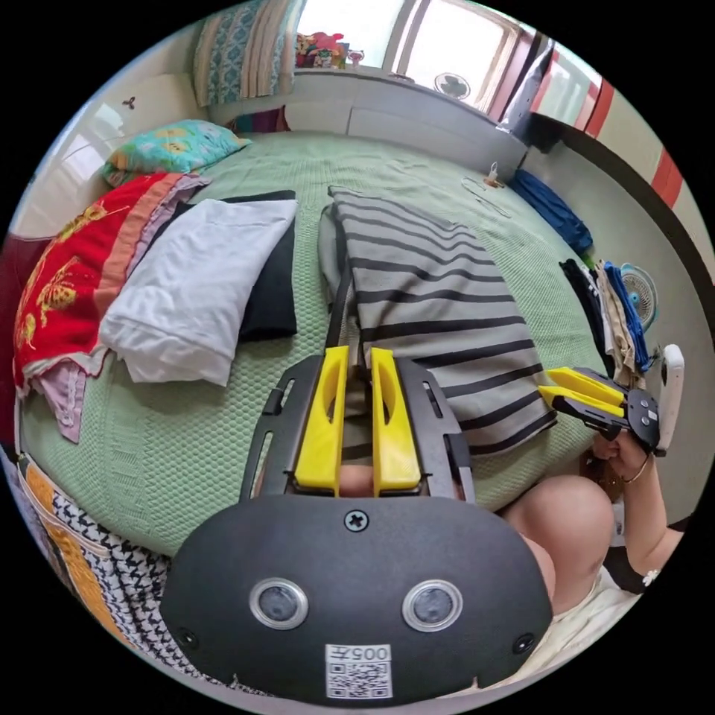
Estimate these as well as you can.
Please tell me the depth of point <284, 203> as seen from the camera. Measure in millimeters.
324mm
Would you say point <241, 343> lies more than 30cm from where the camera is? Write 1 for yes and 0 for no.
0
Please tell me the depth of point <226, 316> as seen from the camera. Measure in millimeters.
203mm
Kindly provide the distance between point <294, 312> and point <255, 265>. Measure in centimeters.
8.6cm
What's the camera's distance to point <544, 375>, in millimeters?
267mm
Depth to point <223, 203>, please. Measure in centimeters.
30.7cm
